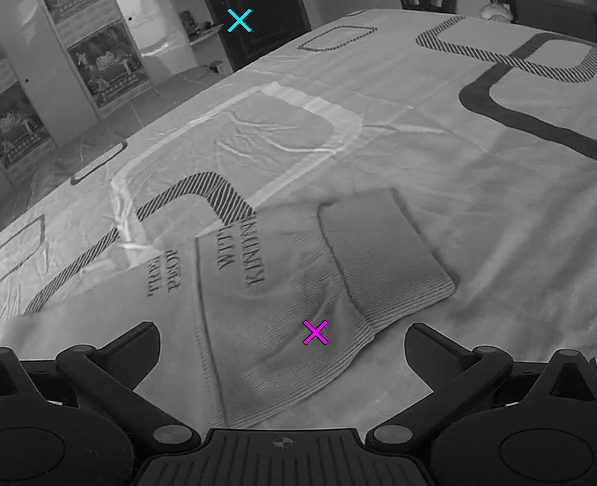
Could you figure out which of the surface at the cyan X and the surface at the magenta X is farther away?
The surface at the cyan X.

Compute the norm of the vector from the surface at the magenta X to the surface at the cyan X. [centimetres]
309 centimeters.

